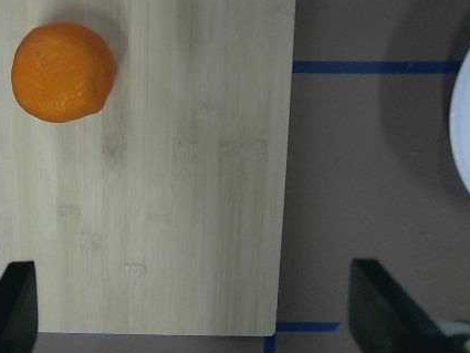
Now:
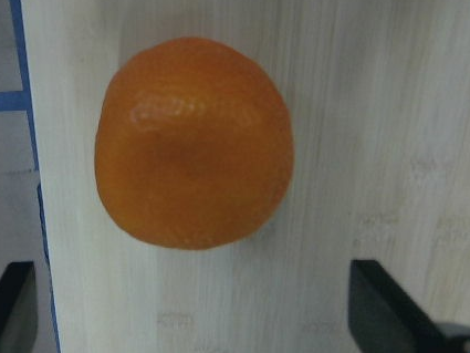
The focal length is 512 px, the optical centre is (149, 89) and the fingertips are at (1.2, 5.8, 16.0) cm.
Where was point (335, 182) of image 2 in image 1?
[158, 115]
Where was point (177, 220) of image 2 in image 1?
[48, 97]
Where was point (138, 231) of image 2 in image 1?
[30, 104]
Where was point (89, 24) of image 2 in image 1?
[19, 19]
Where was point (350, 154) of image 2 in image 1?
[164, 98]
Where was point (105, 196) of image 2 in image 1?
[15, 88]
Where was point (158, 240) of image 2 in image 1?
[39, 110]
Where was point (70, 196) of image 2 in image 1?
[6, 123]
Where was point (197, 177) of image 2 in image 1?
[57, 75]
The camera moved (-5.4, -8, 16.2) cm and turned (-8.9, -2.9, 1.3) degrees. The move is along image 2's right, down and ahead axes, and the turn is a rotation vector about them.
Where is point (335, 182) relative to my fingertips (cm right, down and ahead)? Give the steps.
Match in image 1: (158, 115)
Lens distortion: small
With the camera's turn undone = (158, 115) rotated by (8.9, 2.9, -1.3) degrees = (184, 35)
Parallax in x = 184 - 335 = -151 px
Pixels from centre = 184 - 149 = 35 px
Depth = (focal length * move right - pixels from centre * move ahead) / parallax = (512 * (-5.4) - 35 * 16.2) / (-151) = (-2764.8 - 567) / (-151) = -3331.8 / (-151) = 22.1 cm
Right of the camera = (x - centre x) * depth / focal length = (335 - 149) * 22.1 / 512 = 8.0 cm
Down from the camera = (y - centre y) * depth / focal length = (182 - 89) * 22.1 / 512 = 4.0 cm
From the fingertips = (right, down, depth) - fingertips = (8.0, 4.0, 22.1) - (1.2, 5.8, 16.0) = (6.8, -1.8, 6.1) cm
Between the fingers? no
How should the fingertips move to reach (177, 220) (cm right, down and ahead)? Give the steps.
Match in image 1: (48, 97)
Lens distortion: small
With the camera's turn undone = (48, 97) rotated by (8.9, 2.9, -1.3) degrees = (73, 19)
Parallax in y = 19 - 220 = -201 px
Pixels from centre = 19 - 89 = -70 px
Depth = (focal length * move down - pixels from centre * move ahead) / parallax = (512 * (-8) - (-70) * 16.2) / (-201) = (-4096 - (-1134)) / (-201) = -2962 / (-201) = 14.7 cm
Right of the camera = (x - centre x) * depth / focal length = (177 - 149) * 14.7 / 512 = 0.8 cm
Down from the camera = (y - centre y) * depth / focal length = (220 - 89) * 14.7 / 512 = 3.8 cm
From the fingertips = (right, down, depth) - fingertips = (0.8, 3.8, 14.7) - (1.2, 5.8, 16.0) = (-0.4, -2.0, -1.3) cm
Between the fingers? no
